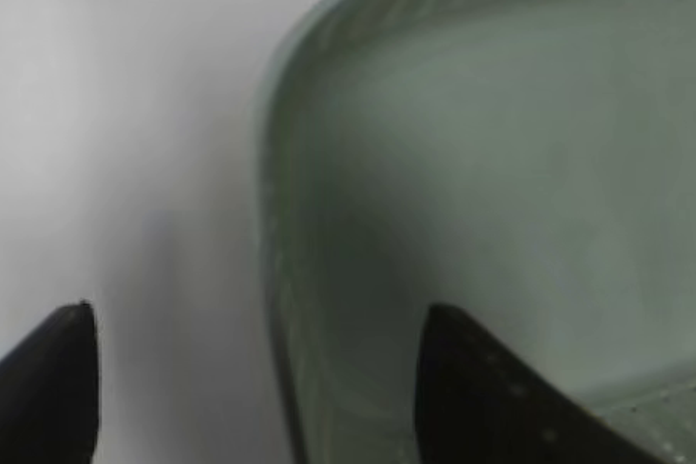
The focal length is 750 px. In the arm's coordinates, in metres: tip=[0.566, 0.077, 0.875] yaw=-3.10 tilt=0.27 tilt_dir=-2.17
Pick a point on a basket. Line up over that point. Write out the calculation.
Basket: at (519, 122)
Where the gripper would land: (195, 225)
Offset right in the image: about 0.096 m
Offset up in the image: about 0.030 m
Image right, in the arm's axes = (cos(yaw), sin(yaw)) = (cos(-3.10), sin(-3.10)) = (-0.999, -0.042)
Image up, in the arm's axes = (-sin(yaw), cos(yaw)) = (0.042, -0.999)
Move = offset right * image right + offset up * image up = 0.096 * (-0.999, -0.042) + 0.030 * (0.042, -0.999) = (-0.095, -0.034) m
New position = tip + move = (0.566, 0.077) + (-0.095, -0.034) = (0.471, 0.043) m
Distance to move = sqrt((-0.095)^2 + (-0.034)^2) = 0.101 m
Lined up already (within 0.02 m)? 0.101 >= 0.02, so no
